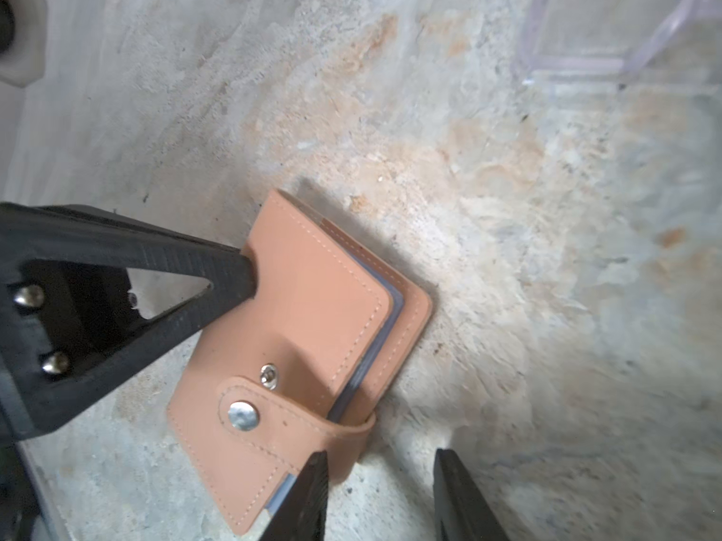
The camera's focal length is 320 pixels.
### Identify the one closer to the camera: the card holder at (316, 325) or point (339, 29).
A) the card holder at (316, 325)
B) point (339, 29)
A)

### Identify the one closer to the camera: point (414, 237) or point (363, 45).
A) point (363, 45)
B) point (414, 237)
B)

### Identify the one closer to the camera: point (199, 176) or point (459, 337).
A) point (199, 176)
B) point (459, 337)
B)

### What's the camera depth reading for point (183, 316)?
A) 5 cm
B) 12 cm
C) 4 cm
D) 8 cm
B)

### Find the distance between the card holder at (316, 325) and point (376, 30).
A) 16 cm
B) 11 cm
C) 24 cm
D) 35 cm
B)

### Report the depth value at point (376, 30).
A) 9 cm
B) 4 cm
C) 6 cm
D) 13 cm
D)

